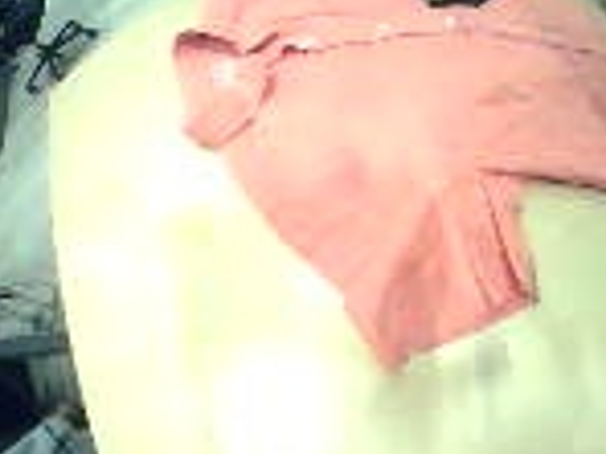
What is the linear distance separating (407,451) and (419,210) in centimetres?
19.6

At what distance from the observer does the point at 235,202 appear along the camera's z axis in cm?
30.3

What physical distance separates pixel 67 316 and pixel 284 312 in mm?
302

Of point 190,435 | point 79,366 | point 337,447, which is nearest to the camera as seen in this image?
point 337,447

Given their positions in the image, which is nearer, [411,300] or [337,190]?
[411,300]

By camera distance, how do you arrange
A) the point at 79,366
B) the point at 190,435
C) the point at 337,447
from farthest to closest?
the point at 79,366, the point at 190,435, the point at 337,447

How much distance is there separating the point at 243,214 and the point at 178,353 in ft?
0.502

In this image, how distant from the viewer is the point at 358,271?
253mm

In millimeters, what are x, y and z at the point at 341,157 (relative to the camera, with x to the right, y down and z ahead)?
(35, -62, 292)

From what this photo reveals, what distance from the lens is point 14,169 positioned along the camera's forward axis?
1.742 meters

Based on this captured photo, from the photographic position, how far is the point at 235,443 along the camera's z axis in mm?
231

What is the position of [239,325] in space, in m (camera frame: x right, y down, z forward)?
(-0.056, 0.087, 0.266)

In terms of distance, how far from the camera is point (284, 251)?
27.8cm

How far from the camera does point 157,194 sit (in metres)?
0.331

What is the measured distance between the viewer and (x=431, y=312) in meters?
0.236

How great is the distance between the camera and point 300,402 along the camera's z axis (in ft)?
0.766

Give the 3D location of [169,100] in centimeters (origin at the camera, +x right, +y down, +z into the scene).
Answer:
(-14.8, -16.6, 36.7)

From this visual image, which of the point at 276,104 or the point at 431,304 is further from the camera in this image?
the point at 276,104

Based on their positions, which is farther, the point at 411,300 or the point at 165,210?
the point at 165,210

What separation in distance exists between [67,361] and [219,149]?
1.460 meters

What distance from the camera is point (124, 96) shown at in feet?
1.305

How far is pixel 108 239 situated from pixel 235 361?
0.730 ft

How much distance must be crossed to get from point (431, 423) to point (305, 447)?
0.111 m
